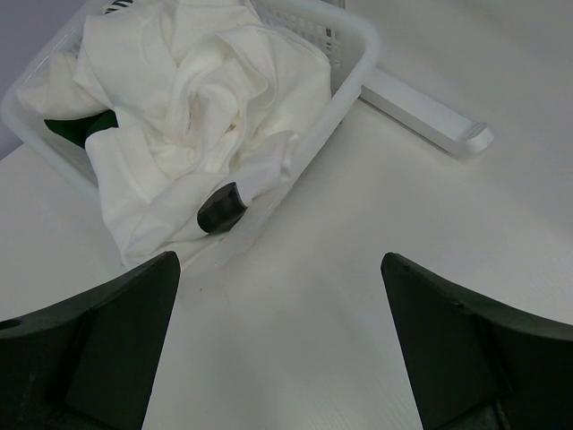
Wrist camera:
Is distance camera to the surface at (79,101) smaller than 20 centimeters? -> Nope.
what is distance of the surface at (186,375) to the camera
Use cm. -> About 33.6 centimeters.
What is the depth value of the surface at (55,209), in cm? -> About 45.2 centimeters.
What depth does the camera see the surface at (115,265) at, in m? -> About 0.399 meters.
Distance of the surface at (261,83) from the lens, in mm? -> About 266 millimeters.
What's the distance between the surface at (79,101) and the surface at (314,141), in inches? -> About 9.3 inches.
